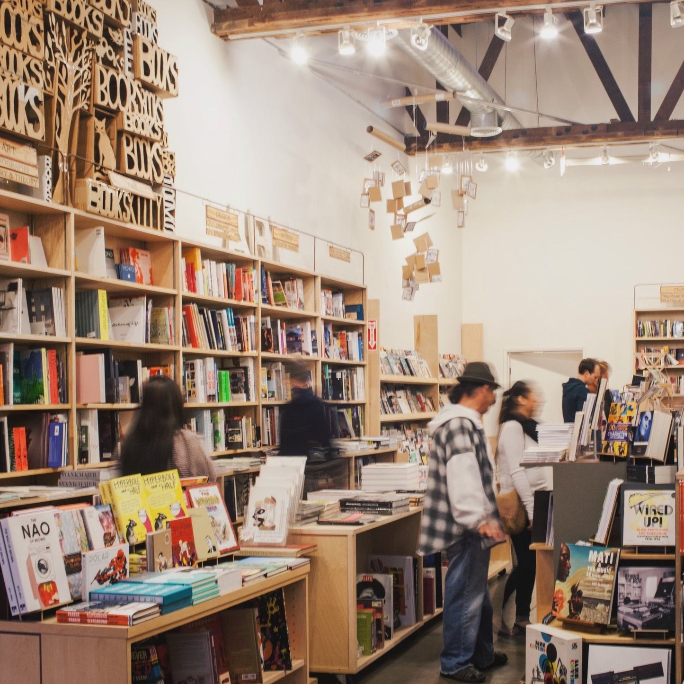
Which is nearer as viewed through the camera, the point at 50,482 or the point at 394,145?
the point at 50,482

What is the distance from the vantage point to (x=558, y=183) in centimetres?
1138

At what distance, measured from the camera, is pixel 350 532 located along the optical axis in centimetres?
424

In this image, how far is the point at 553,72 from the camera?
37.1ft

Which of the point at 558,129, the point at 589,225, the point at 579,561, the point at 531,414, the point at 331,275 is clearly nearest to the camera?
the point at 579,561

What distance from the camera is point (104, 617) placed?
8.39 feet

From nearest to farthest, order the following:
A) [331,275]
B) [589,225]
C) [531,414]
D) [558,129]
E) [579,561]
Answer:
[579,561], [531,414], [331,275], [558,129], [589,225]

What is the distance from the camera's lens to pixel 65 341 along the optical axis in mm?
4195

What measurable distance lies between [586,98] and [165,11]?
6990 millimetres

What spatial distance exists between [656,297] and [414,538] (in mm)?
6740

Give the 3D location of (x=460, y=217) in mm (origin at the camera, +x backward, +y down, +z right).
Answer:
(-8789, -1266, 1199)

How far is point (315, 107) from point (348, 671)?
5309 millimetres

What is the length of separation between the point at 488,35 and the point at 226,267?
7.38 meters

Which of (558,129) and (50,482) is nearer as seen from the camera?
(50,482)

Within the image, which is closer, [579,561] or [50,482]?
[579,561]

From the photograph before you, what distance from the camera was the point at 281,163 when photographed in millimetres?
7297

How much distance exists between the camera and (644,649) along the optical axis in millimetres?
3365

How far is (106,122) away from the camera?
16.2ft

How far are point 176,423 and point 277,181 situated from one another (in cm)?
371

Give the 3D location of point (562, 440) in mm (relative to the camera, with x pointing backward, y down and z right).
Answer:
(-4457, 506, 1131)

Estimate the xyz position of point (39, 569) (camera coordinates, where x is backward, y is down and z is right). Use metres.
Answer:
(-2.64, 0.69, -0.92)

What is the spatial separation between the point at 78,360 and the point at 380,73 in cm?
619

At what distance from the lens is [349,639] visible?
13.8 ft
